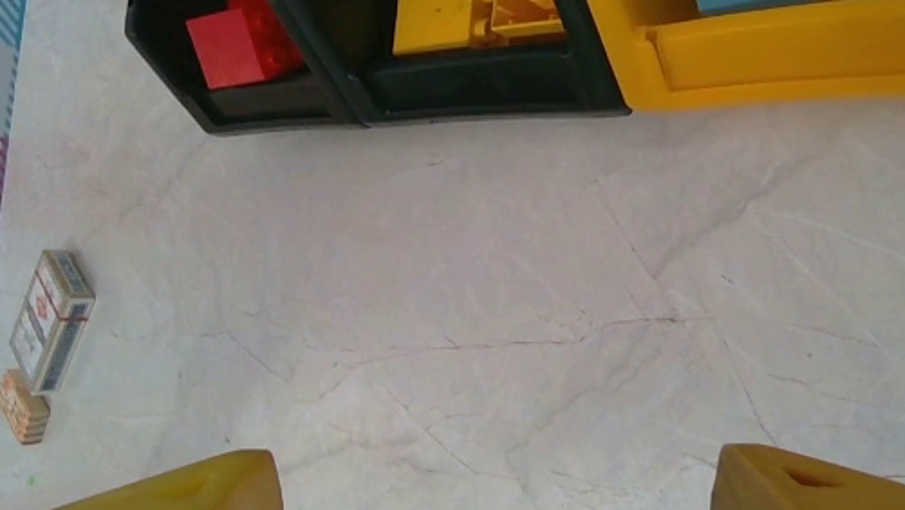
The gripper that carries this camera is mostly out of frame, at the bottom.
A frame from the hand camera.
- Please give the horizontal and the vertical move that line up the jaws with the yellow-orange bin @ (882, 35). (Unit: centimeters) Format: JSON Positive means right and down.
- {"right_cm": 9.4, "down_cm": -3.7}
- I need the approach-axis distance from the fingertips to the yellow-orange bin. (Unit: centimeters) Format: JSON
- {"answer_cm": 10.5}
